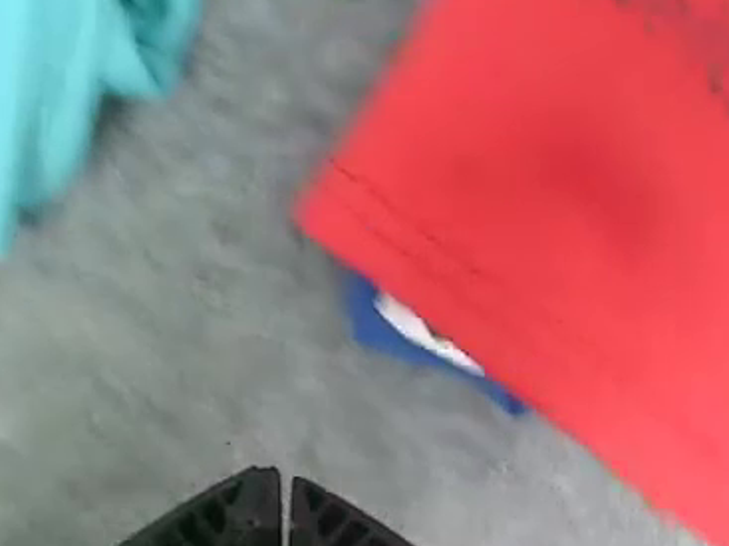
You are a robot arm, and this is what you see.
the folded red shirt @ (684,134) depth estimate: 7.7 in
the spot at (14,231) or the spot at (638,380) in front: the spot at (638,380)
measured distance the spot at (181,211) to the folded red shirt @ (684,134): 4.9 in
the spot at (44,328) depth value: 9.2 in
3D distance between the spot at (14,231) and the spot at (310,354): 3.3 in
